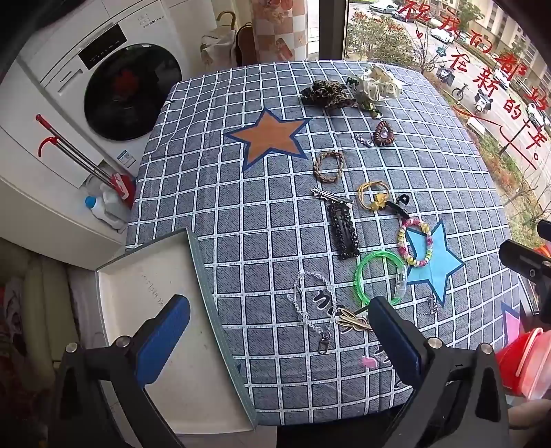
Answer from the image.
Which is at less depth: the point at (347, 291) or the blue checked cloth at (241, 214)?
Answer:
The point at (347, 291).
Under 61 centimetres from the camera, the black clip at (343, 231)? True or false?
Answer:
True.
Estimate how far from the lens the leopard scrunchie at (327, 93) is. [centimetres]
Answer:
33.8 centimetres.
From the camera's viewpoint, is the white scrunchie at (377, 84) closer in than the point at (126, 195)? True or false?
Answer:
True.
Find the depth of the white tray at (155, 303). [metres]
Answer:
0.278 metres.
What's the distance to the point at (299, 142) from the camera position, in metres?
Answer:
0.342 metres.
